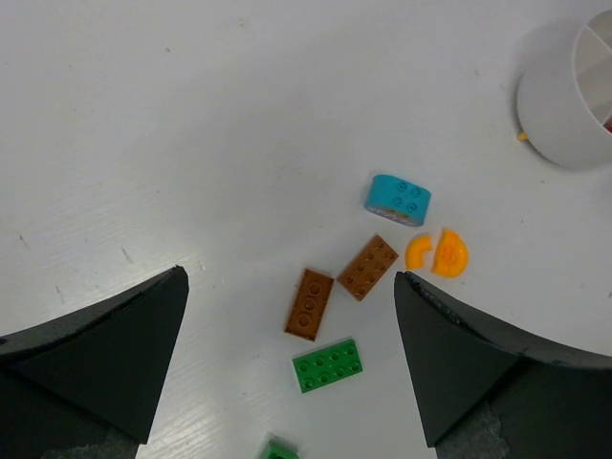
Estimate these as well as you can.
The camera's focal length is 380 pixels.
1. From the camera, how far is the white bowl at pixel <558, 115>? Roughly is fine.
That's 0.38 m.
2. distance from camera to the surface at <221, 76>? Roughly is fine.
0.38 m, roughly.
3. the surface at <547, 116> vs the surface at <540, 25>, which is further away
That would be the surface at <540, 25>.
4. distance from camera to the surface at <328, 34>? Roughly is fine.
Looks like 0.41 m.
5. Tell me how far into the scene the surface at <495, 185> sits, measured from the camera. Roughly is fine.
That's 0.43 m.
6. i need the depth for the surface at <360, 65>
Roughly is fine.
About 0.41 m from the camera.
